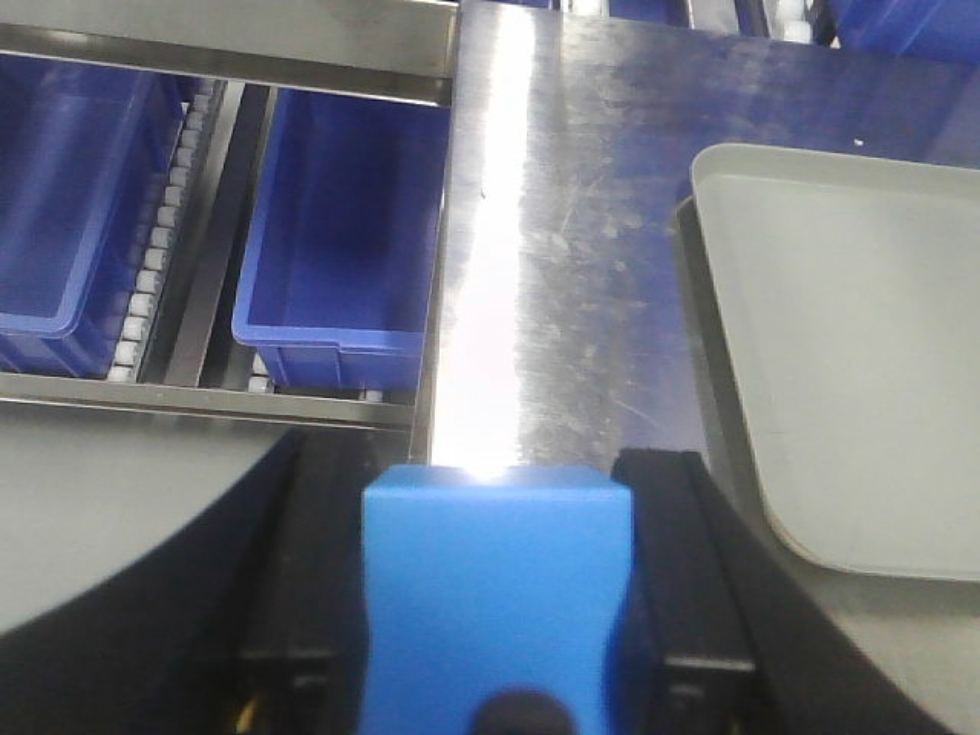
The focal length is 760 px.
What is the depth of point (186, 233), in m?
1.138
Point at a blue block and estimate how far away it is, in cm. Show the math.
Position in the image: (498, 578)
Edge pixels: (366, 601), (625, 601)
Span in pixels = 625 - 366 = 259 px
Physical span: about 2.9 cm
Distance = focal length * physical span / span in pixels = 760 * 2.9 / 259 = 8.5 cm
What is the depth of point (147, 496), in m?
1.098
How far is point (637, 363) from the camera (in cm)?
34.1
